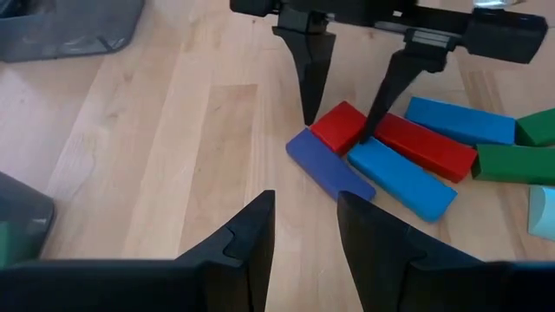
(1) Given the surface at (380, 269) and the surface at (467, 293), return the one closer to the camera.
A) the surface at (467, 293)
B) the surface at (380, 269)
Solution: A
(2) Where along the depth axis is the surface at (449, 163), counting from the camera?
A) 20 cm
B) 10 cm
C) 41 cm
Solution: A
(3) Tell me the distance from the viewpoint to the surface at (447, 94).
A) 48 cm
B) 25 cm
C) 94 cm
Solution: B
